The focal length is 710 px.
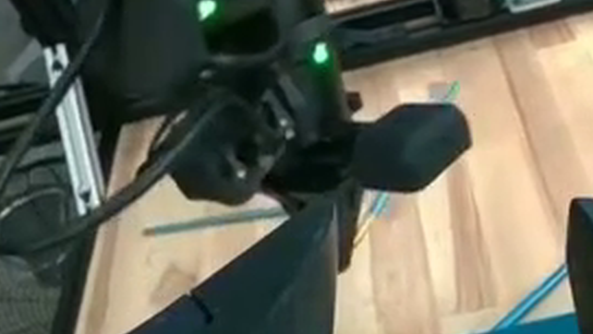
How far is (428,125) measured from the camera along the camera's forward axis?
0.347m

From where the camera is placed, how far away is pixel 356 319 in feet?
1.654

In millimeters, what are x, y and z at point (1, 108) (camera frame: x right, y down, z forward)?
(-303, -63, 786)

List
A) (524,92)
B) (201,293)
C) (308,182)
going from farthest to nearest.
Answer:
(524,92), (308,182), (201,293)

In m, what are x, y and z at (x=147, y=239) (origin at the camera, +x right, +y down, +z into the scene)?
(-0.121, 0.058, 0.619)

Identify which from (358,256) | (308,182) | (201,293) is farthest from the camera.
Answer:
(358,256)

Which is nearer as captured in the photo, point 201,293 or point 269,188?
point 201,293

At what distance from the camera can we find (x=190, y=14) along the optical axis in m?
0.298

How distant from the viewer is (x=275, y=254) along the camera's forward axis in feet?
0.287

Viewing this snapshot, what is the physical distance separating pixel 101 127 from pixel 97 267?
16.6 cm

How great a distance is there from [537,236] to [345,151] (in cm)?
19.7

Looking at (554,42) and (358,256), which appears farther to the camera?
(554,42)

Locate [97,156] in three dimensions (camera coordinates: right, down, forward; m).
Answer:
(-0.178, -0.011, 0.679)

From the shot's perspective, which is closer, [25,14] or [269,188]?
[269,188]

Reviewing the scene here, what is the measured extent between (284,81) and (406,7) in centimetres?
38.0

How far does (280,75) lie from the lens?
35.7 cm

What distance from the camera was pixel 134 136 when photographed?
0.717 metres

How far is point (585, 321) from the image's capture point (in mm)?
95

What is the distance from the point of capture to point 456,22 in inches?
25.87

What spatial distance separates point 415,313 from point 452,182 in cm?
11.7

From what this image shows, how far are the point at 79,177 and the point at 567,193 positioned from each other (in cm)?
42.0

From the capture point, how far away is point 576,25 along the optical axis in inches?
24.94

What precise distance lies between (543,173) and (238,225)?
0.816 ft
